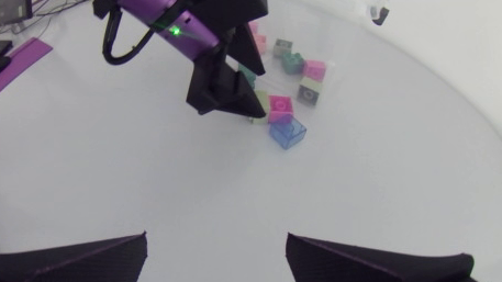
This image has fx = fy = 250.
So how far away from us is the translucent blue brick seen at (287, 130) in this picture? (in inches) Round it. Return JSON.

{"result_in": 11}

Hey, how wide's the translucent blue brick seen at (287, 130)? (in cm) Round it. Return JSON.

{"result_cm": 4}

